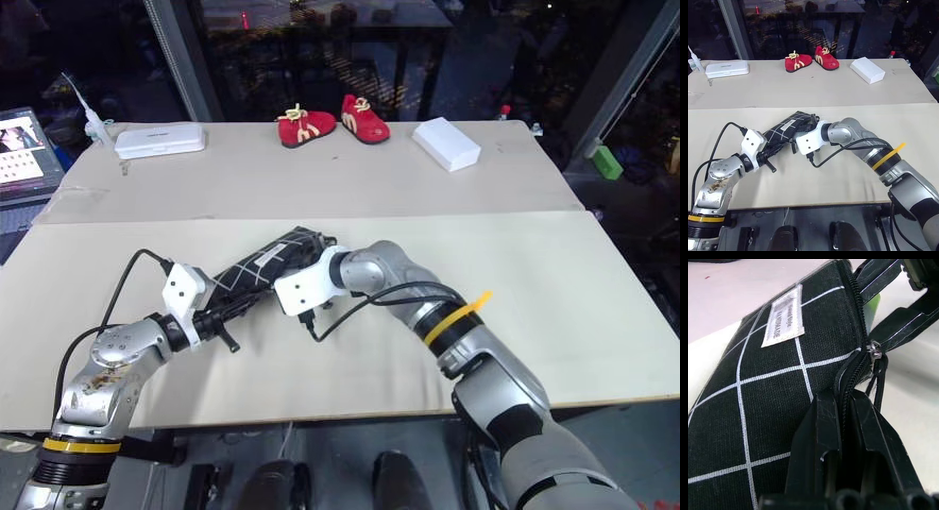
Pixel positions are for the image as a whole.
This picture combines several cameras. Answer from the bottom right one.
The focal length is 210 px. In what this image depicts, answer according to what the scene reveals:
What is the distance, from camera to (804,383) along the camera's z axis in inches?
4.05

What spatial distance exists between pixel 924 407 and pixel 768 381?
13.6cm

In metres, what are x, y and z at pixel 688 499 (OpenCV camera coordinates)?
(-0.059, 0.054, 0.098)

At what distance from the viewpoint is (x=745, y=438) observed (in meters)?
0.099

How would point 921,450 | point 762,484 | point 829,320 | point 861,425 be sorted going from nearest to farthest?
1. point 861,425
2. point 762,484
3. point 829,320
4. point 921,450

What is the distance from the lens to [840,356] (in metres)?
0.102

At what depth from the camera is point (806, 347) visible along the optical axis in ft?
0.367

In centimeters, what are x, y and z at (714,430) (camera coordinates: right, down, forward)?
(-5.1, 2.4, 10.8)

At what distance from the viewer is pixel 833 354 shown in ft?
0.342

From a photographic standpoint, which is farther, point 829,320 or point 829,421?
point 829,320

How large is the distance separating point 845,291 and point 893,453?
93 mm

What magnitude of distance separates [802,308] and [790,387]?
0.056 metres

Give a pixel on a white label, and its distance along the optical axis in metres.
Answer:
(782, 316), 0.139 metres

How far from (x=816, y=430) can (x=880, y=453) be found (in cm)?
2.0

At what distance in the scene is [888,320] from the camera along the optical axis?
0.118m

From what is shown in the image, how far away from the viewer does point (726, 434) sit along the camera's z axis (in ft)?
0.341

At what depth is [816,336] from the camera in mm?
112

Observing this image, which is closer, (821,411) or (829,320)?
(821,411)
